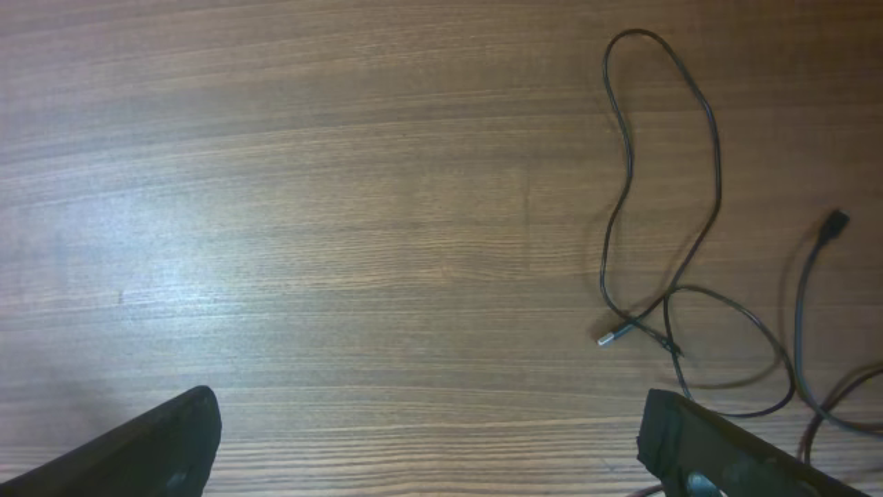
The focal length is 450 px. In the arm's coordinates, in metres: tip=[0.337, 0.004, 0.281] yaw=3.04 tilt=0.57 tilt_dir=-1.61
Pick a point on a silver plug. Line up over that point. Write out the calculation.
Silver plug: pixel (610, 337)
Where the gripper would land: (452, 336)
Gap right in the image ≈ 0.134 m
Gap up in the image ≈ 0.001 m
Image right, in the arm's axes = (cos(yaw), sin(yaw)) = (cos(3.04), sin(3.04)) = (-0.995, 0.101)
Image up, in the arm's axes = (-sin(yaw), cos(yaw)) = (-0.101, -0.995)
Move = gap right × image right + gap up × image up = 0.134 × (-0.995, 0.101) + 0.001 × (-0.101, -0.995) = (-0.133, 0.013) m
Target = tip + move = (0.337, 0.004) + (-0.133, 0.013) = (0.204, 0.017) m
Distance to move = √((-0.133)² + 0.013²) = 0.134 m
Lined up to begin with (within 0.02 m)? 0.134 ≥ 0.02, so no
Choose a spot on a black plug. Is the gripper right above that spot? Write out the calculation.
Black plug: pixel (832, 225)
Where the gripper would land: (452, 336)
Gap right in the image ≈ 0.324 m
Gap up in the image ≈ 0.095 m
Image right, in the arm's axes = (cos(yaw), sin(yaw)) = (cos(3.04), sin(3.04)) = (-0.995, 0.101)
Image up, in the arm's axes = (-sin(yaw), cos(yaw)) = (-0.101, -0.995)
Move = gap right × image right + gap up × image up = 0.324 × (-0.995, 0.101) + 0.095 × (-0.101, -0.995) = (-0.332, -0.062) m
Target = tip + move = (0.337, 0.004) + (-0.332, -0.062) = (0.005, -0.058) m
Distance to move = √((-0.332)² + (-0.062)²) = 0.338 m
Lined up (within 0.02 m)? 0.338 ≥ 0.02, so no
